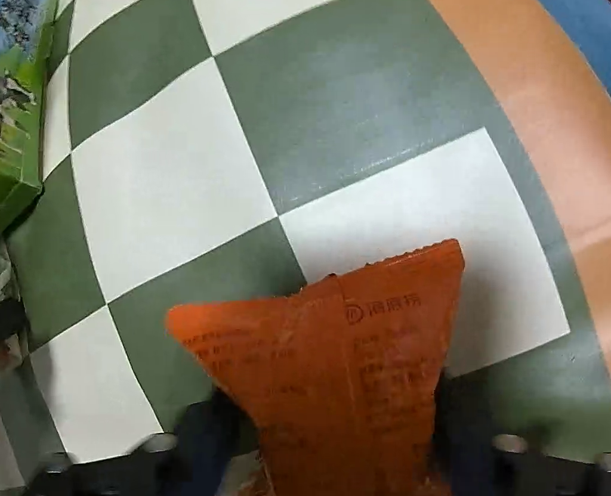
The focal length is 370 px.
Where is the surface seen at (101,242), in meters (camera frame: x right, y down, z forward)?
(-0.089, -0.004, 0.141)

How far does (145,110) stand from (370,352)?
13.2cm

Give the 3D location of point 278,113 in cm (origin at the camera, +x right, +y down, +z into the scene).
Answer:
(-1.0, -4.8, 12.4)

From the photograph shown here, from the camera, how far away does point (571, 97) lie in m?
0.096

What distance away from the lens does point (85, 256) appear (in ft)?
0.471

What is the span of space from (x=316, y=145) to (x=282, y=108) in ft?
0.065

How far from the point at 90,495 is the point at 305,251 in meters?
0.096

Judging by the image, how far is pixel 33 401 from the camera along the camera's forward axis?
153 millimetres

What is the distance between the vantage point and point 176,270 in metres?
0.130

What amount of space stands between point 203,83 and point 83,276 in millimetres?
98

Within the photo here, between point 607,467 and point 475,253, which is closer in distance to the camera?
point 607,467

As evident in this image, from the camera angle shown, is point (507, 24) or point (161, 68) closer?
point (507, 24)

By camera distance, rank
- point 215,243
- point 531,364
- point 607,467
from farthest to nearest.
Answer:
1. point 215,243
2. point 531,364
3. point 607,467

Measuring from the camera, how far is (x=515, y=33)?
102mm

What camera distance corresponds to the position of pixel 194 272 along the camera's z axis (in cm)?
12.9

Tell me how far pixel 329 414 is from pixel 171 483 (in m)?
0.042

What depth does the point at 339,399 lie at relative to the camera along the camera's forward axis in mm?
83

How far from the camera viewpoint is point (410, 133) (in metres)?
0.112

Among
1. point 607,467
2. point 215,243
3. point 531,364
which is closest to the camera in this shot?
point 607,467

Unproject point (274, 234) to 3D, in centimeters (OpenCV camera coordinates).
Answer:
(-1.0, -0.4, 12.1)

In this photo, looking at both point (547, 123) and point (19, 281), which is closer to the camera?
point (547, 123)

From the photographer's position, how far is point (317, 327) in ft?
0.281

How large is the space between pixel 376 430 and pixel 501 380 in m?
0.050
